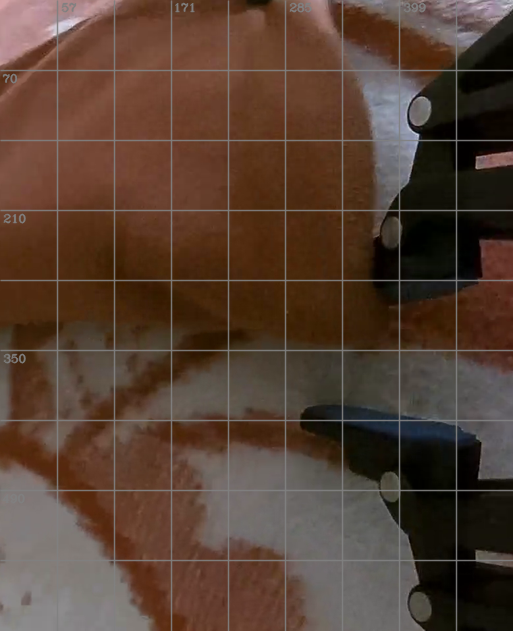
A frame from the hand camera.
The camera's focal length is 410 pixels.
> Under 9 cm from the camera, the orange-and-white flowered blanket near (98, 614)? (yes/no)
no
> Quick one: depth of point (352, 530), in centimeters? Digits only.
10.9
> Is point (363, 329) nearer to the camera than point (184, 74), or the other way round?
point (363, 329)
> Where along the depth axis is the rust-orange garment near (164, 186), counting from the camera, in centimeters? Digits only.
11.7
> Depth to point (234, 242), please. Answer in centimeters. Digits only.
10.9
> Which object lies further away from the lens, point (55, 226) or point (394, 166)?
point (394, 166)
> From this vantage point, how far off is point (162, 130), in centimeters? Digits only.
12.9
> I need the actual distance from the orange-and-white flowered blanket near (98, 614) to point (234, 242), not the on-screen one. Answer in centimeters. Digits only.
13.5
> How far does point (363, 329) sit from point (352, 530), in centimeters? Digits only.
6.0
